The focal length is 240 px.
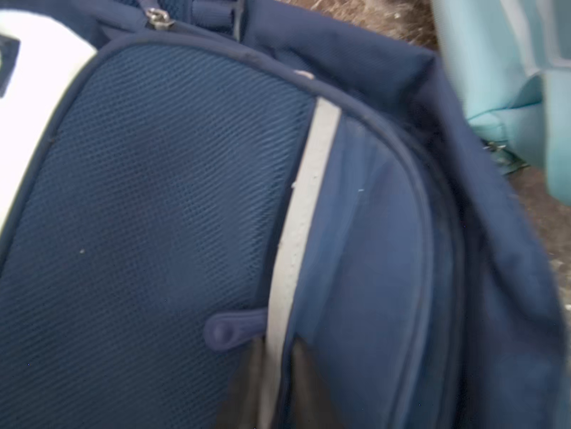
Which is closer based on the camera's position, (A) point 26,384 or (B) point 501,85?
(A) point 26,384

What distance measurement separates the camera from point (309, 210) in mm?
87

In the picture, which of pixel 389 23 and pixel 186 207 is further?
pixel 389 23

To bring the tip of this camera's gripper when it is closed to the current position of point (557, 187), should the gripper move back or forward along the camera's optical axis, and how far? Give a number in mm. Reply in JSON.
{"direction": "forward", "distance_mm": 17}

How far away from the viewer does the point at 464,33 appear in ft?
0.46

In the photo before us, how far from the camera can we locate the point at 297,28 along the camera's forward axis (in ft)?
0.39

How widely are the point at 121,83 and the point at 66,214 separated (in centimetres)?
5.5

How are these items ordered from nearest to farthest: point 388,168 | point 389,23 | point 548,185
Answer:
point 388,168 < point 548,185 < point 389,23

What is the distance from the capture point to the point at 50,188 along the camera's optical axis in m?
0.09

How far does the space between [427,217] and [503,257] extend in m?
0.03

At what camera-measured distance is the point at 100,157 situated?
95 millimetres

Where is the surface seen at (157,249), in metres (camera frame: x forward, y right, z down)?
(0.095, -0.052, 0.013)

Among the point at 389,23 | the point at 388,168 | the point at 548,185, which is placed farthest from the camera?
the point at 389,23

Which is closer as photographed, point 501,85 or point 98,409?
point 98,409

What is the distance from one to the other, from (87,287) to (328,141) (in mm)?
109

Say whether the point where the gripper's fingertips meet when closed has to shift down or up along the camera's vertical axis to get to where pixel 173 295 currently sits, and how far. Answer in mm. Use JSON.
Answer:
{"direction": "up", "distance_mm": 21}

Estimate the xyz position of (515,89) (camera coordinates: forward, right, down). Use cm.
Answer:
(13.2, 12.2, -6.2)

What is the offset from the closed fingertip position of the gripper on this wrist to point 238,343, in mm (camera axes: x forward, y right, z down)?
(-4, -13, -5)

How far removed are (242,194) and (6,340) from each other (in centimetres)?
11.0

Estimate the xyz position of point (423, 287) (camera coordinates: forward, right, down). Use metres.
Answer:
(0.082, 0.046, 0.023)

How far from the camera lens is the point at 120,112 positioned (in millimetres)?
96

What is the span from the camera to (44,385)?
91mm

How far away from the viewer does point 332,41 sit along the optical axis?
115 mm

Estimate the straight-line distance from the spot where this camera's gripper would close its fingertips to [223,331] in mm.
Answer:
21

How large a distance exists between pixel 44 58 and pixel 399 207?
0.16m

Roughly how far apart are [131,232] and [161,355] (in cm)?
4.7

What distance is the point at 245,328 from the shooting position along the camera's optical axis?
0.09m
